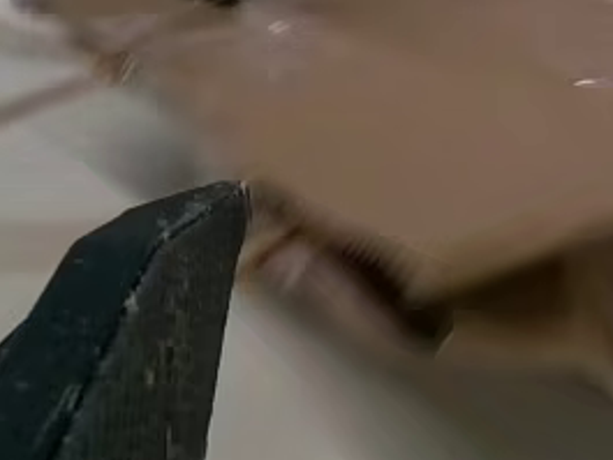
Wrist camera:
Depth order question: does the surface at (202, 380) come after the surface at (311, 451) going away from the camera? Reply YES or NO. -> NO
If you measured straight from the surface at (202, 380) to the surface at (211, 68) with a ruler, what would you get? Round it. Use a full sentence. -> Between the surface at (202, 380) and the surface at (211, 68), the distance is 0.17 metres.
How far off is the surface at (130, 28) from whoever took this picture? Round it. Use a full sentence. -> The camera sees the surface at (130, 28) at a depth of 0.26 metres.
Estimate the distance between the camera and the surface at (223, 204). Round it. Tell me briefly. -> The depth of the surface at (223, 204) is 0.10 metres.
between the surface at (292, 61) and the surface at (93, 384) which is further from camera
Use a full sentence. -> Of the surface at (292, 61) and the surface at (93, 384), the one with the larger depth is the surface at (292, 61).
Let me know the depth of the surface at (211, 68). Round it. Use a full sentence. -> The camera sees the surface at (211, 68) at a depth of 0.25 metres.
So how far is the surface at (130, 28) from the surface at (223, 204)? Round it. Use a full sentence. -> The distance separating the surface at (130, 28) and the surface at (223, 204) is roughly 0.18 metres.
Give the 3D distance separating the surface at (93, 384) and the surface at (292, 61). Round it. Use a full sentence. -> The vector from the surface at (93, 384) to the surface at (292, 61) has a length of 0.20 metres.
